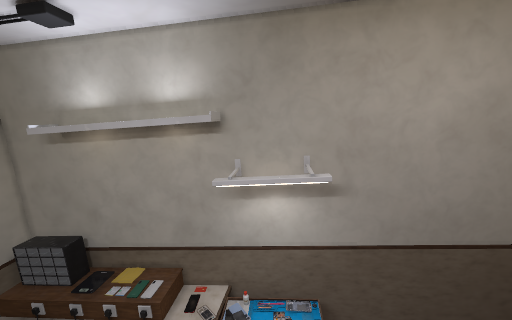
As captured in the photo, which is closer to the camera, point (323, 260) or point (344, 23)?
point (344, 23)

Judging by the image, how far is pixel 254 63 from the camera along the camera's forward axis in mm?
1414

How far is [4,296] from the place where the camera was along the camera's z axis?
1.55 meters

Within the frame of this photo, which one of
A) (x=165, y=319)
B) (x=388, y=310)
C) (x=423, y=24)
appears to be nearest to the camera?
(x=423, y=24)

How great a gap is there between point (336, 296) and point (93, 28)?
7.926ft

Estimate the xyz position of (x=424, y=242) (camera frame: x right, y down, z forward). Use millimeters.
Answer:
(1119, 548, 1507)

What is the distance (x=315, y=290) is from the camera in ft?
5.41

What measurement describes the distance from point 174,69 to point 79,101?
731 millimetres

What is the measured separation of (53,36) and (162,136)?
941 mm

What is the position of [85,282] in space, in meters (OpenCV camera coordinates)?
(-1.206, 0.867, 1.606)

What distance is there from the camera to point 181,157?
157.7cm

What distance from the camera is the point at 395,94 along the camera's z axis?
4.470 feet

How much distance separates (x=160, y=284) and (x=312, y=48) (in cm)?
182.1

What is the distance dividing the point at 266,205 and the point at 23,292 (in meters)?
1.79

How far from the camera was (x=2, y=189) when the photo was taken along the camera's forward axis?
1660mm

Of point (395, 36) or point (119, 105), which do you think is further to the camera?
point (119, 105)

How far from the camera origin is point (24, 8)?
1.09 m

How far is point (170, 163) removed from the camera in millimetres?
1593

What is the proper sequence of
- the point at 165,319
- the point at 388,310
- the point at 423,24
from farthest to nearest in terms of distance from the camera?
1. the point at 388,310
2. the point at 165,319
3. the point at 423,24

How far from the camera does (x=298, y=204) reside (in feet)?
5.09

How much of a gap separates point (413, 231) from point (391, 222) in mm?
154

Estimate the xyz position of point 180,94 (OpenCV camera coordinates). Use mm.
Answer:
(-498, -432, 1498)
